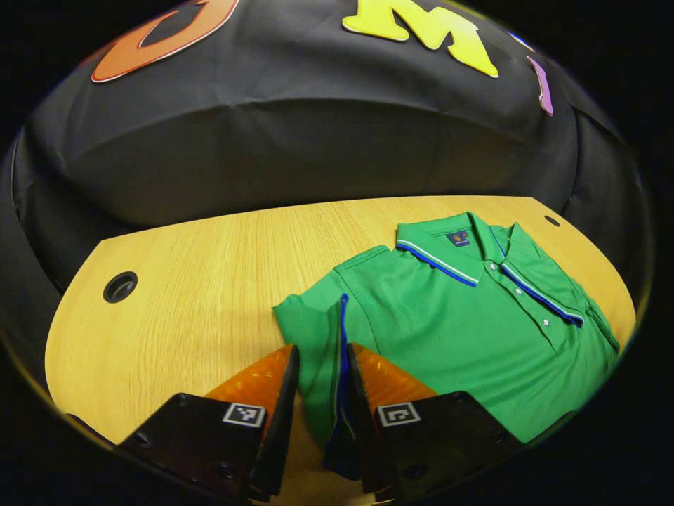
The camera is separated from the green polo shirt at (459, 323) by 15.6 centimeters.
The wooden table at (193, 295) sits 16.8 centimeters from the camera.
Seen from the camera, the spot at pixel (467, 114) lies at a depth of 27.1 centimeters.
